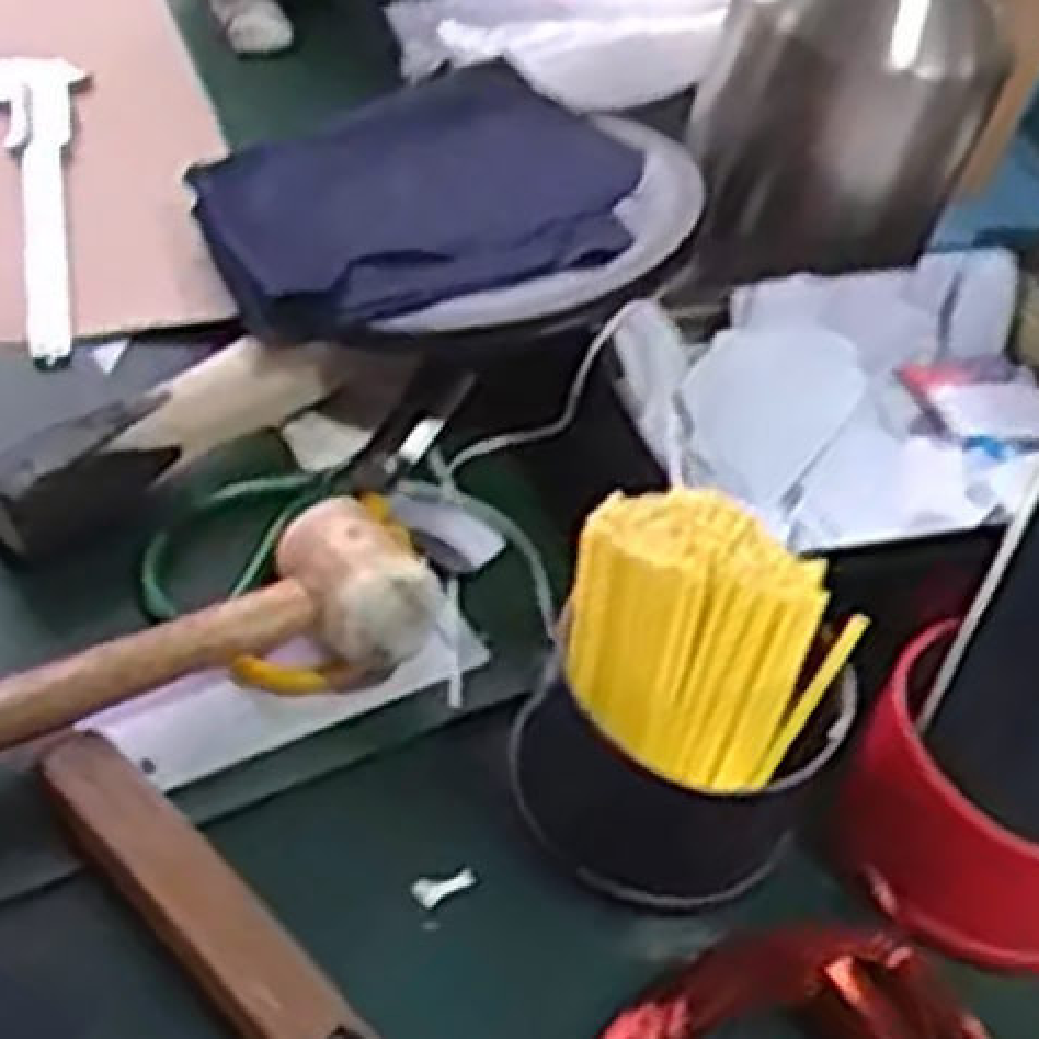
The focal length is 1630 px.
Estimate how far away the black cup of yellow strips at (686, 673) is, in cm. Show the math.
Opposite edges: (752, 511), (617, 899)
True span ≈ 13.8 cm
Apparent span = sqrt((752 - 617)^2 + (899 - 511)^2) = 411 px
Distance from the camera = focal length * true span / apparent span = 1630 * 13.8 / 411 = 54.7 cm
